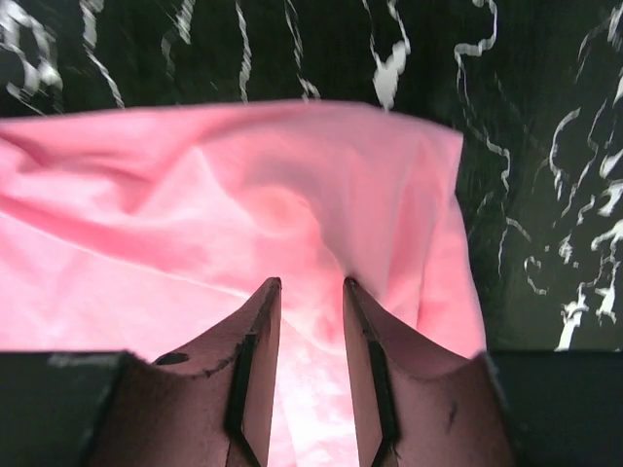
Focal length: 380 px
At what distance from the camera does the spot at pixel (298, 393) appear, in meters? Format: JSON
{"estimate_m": 0.231}

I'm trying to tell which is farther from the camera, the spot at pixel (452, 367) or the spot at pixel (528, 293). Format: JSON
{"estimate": "spot at pixel (528, 293)"}

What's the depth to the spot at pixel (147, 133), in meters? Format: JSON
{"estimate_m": 0.189}

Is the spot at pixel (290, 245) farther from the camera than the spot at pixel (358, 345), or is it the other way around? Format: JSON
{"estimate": "spot at pixel (290, 245)"}

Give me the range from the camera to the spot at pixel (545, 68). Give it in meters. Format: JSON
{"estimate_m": 0.167}

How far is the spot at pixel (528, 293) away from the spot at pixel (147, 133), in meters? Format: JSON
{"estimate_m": 0.215}

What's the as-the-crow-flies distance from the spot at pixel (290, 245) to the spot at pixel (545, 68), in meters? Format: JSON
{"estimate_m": 0.141}

